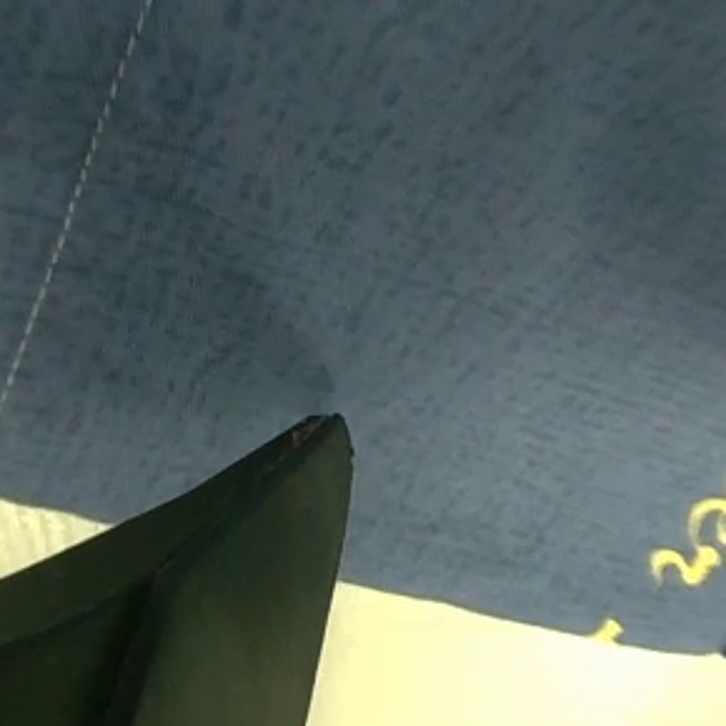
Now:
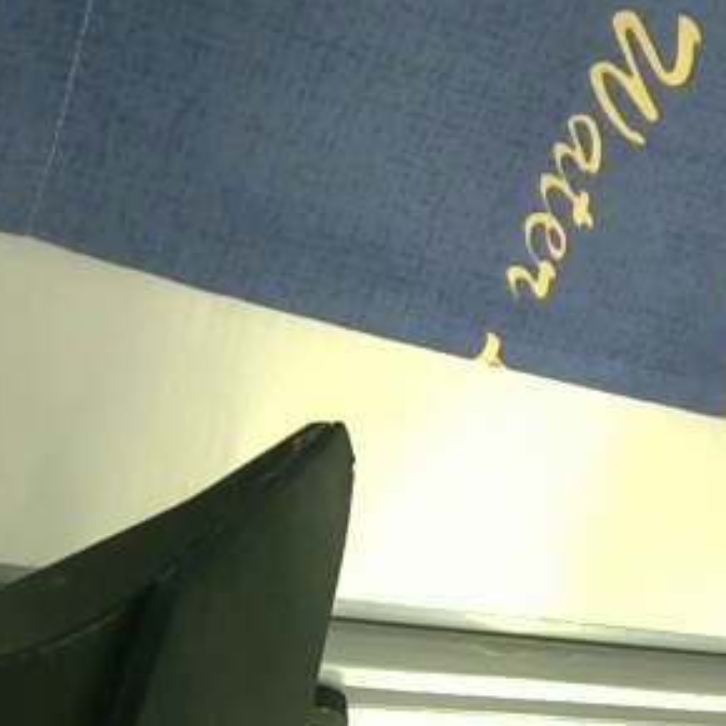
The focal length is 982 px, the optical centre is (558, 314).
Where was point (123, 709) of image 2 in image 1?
on the gripper
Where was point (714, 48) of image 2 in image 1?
out of view
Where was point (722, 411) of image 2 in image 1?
out of view
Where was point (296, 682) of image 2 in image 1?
on the gripper
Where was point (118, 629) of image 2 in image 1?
on the gripper
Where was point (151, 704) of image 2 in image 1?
on the gripper
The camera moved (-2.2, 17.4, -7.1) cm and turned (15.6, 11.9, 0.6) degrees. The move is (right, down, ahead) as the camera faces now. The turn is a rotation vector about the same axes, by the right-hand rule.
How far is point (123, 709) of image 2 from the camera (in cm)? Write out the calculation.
Same point in image 1: it moves with the camera, so can't triangulate
Depth ≈ 7.5 cm
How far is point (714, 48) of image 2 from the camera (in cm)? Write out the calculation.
Same point in image 1: out of view, so can't triangulate
Depth ≈ 25.8 cm
